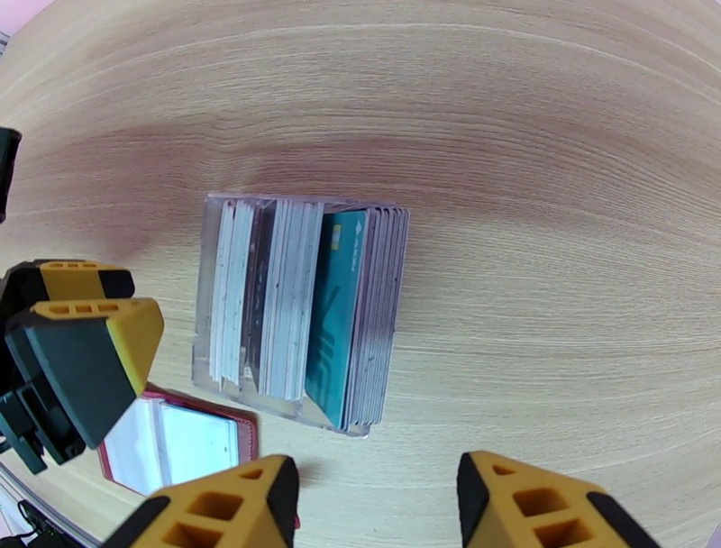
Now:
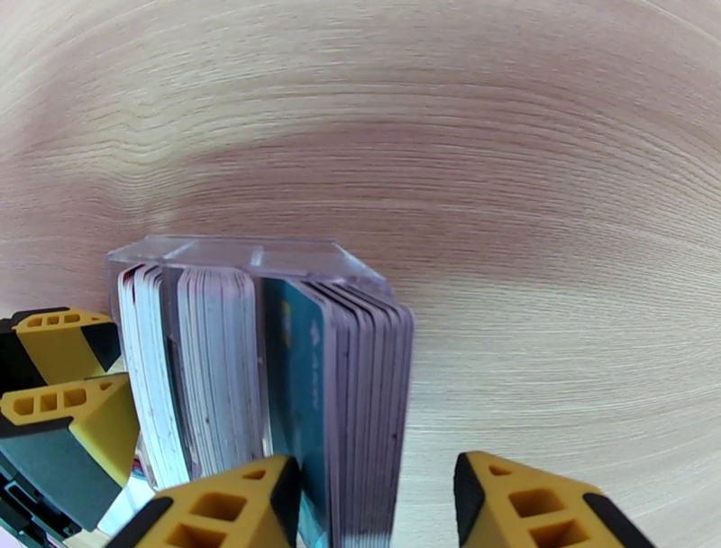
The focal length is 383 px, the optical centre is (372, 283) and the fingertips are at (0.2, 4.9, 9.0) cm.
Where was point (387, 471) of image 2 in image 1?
[390, 306]
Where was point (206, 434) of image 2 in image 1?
[274, 296]
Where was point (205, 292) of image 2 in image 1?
[294, 204]
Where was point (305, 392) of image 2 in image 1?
[346, 266]
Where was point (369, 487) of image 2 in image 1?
[378, 318]
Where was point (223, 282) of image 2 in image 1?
[306, 202]
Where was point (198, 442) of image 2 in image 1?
[266, 305]
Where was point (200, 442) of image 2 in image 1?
[267, 303]
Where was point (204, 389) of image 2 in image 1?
[280, 265]
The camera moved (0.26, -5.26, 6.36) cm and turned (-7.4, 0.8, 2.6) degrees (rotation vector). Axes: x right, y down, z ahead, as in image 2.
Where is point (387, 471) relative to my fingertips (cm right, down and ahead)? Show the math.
Same point in image 1: (390, 306)
Lens distortion: too large to triangulate
Depth by eye ≈ 7.6 cm
Right of the camera ≈ 0.3 cm
Down from the camera ≈ 4.1 cm
From the fingertips = (right, down, depth) - fingertips = (0.3, 4.1, 7.6) - (0.2, 4.9, 9.0) = (0.1, -0.8, -1.4) cm
Between the fingers? maybe
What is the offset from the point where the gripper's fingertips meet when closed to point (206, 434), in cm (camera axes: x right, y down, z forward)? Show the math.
Same point in image 1: (274, 296)
Lens distortion: too large to triangulate
Depth by eye ≈ 8.9 cm
Right of the camera ≈ -4.5 cm
Down from the camera ≈ 4.1 cm
From the fingertips = (right, down, depth) - fingertips = (-4.5, 4.1, 8.9) - (0.2, 4.9, 9.0) = (-4.7, -0.8, -0.1) cm
Between the fingers? maybe
